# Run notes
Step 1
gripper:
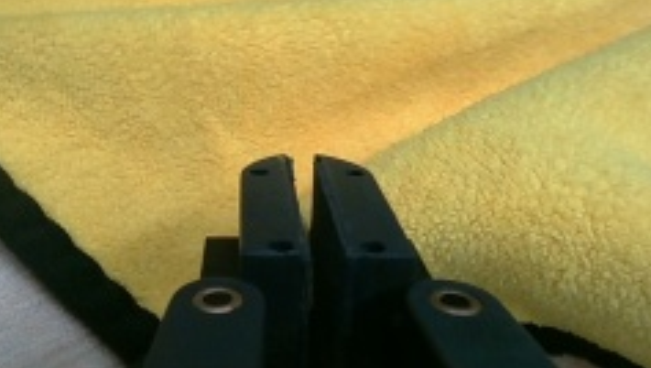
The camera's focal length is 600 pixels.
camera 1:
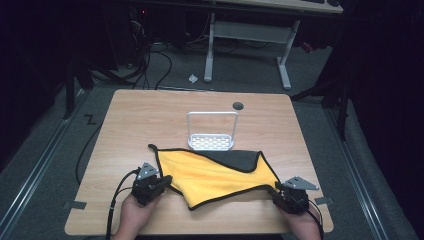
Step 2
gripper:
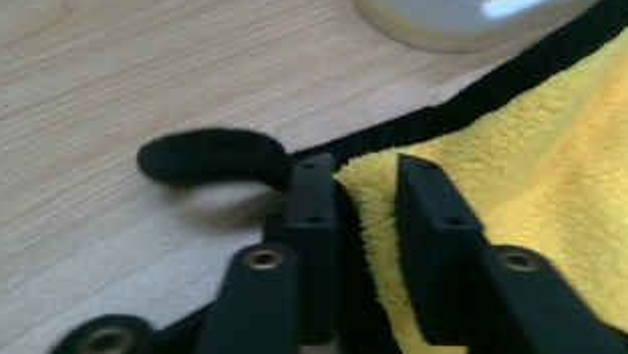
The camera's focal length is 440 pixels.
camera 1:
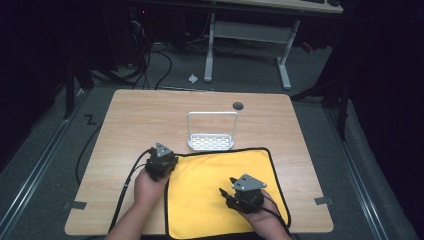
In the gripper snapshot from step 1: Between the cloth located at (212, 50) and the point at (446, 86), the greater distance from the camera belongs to the point at (446, 86).
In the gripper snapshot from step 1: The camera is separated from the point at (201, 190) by 121 mm.
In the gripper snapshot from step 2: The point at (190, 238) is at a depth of 111 mm.
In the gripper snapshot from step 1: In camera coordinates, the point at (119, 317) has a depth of 100 mm.
